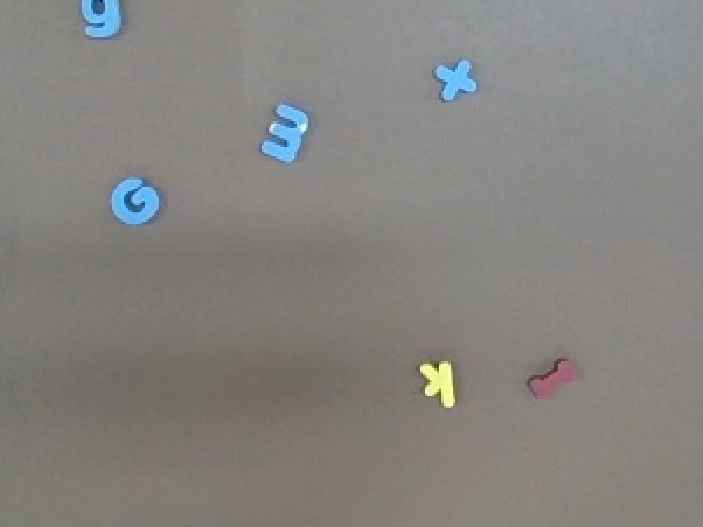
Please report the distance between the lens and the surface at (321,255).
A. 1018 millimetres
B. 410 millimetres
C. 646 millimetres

C. 646 millimetres

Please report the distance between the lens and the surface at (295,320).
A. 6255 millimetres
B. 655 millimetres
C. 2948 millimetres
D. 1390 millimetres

B. 655 millimetres

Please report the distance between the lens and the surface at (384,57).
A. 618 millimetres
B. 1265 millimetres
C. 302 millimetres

A. 618 millimetres

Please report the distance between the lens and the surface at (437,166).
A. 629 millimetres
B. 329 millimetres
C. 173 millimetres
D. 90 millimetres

A. 629 millimetres

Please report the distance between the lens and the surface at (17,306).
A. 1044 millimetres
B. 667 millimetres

B. 667 millimetres

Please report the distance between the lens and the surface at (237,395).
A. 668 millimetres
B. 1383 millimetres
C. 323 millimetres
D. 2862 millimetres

A. 668 millimetres

